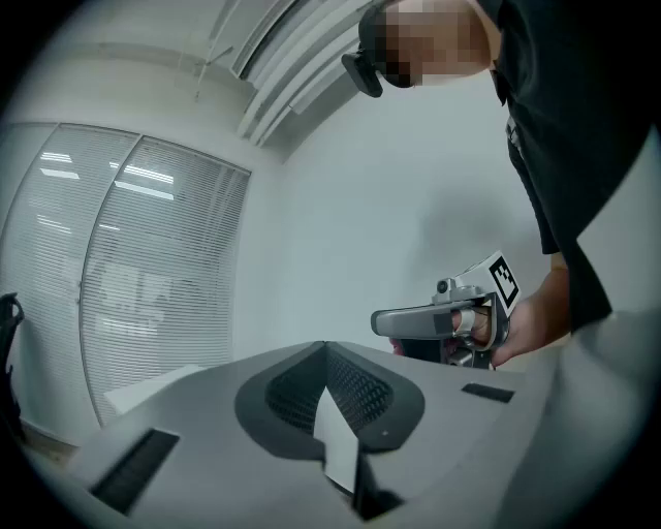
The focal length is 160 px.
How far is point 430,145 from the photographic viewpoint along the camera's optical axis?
51.4 cm

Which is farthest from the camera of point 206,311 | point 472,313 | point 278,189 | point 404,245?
point 278,189

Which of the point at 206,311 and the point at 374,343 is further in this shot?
the point at 206,311

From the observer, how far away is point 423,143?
1.754ft

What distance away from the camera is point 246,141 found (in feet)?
4.217

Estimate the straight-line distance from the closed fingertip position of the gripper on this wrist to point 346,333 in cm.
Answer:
62.3

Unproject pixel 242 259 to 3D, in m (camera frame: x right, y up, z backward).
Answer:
(-0.709, 0.034, -1.167)

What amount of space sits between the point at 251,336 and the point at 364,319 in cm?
93.9

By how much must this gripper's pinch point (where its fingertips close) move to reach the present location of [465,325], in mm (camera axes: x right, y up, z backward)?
(120, -5, -5)

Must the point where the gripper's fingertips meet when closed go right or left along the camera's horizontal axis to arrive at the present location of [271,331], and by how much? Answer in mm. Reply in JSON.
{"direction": "left", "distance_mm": 463}

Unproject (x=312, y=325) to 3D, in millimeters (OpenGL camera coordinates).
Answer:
(-97, -348, -837)

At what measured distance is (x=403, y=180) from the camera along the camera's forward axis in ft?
1.945

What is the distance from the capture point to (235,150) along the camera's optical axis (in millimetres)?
1202

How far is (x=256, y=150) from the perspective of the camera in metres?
1.370

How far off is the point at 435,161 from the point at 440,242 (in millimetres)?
349

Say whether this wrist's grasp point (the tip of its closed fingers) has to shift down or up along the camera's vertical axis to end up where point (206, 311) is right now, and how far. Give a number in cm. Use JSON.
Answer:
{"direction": "down", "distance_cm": 28.8}

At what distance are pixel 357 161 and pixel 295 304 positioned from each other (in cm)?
94.0

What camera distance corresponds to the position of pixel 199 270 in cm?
93.7

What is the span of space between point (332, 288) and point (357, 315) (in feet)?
0.656

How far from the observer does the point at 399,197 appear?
0.597 metres

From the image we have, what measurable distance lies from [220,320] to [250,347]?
0.306 m

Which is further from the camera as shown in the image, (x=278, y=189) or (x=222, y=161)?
(x=278, y=189)

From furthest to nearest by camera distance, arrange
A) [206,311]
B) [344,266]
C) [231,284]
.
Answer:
1. [231,284]
2. [206,311]
3. [344,266]

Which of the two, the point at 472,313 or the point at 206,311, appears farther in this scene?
the point at 206,311

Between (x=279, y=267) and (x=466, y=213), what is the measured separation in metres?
1.145

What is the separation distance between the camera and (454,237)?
17.06 inches

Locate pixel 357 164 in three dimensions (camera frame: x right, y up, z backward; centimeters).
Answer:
(16.0, 56.6, -79.4)
